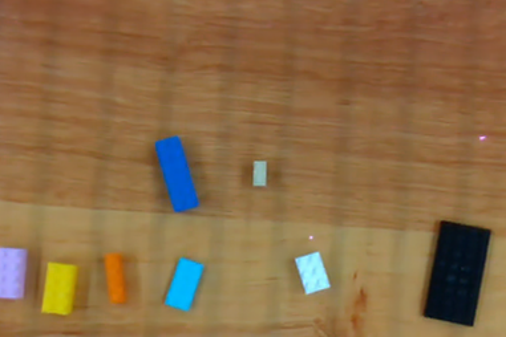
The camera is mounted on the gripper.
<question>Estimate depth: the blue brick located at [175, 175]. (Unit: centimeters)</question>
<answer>~39.0 cm</answer>
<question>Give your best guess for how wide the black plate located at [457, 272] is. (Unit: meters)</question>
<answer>~0.033 m</answer>
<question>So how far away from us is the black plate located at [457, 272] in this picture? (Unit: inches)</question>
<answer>~15.4 in</answer>
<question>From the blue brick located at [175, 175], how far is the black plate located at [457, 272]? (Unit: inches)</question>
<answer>~7.6 in</answer>
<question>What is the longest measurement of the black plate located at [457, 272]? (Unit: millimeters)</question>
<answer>~64 mm</answer>
